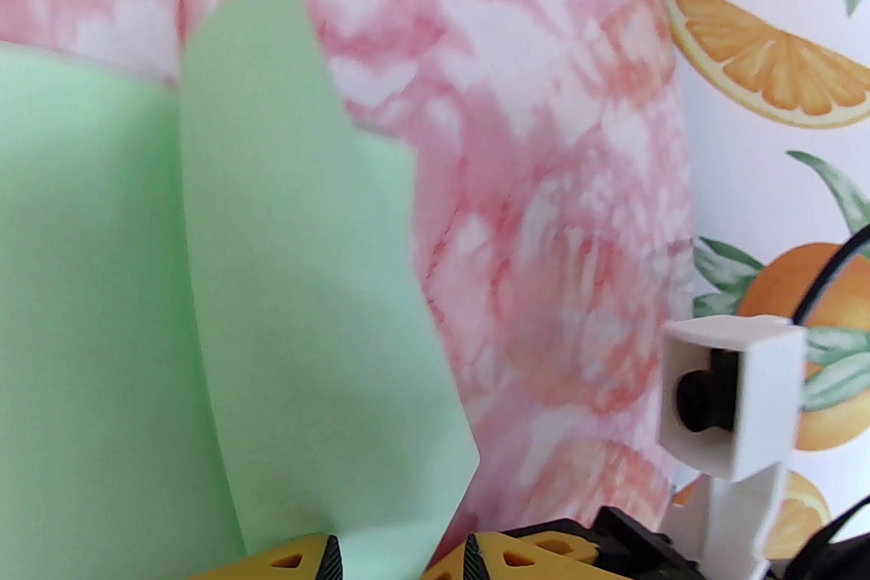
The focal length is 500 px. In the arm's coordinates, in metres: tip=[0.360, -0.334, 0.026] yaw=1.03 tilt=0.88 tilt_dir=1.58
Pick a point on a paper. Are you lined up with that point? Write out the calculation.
Paper: at (339, 419)
Going straight down, the gripper lands at: (372, 537)
Offset right in the picture ≈ -0.005 m
Offset up in the picture ≈ 0.025 m
Picture right, in the arm's axes = (cos(yaw), sin(yaw)) = (cos(1.03), sin(1.03)) = (0.515, 0.857)
Picture up, in the arm's axes = (-sin(yaw), cos(yaw)) = (-0.857, 0.515)
Move = offset right × picture right + offset up × picture up = -0.005 × (0.515, 0.857) + 0.025 × (-0.857, 0.515) = (-0.024, 0.009) m
New position = tip + move = (0.360, -0.334) + (-0.024, 0.009) = (0.336, -0.325) m
Length of the move = √((-0.024)² + 0.009²) = 0.026 m
Lined up (within 0.02 m)? 0.026 ≥ 0.02, so no
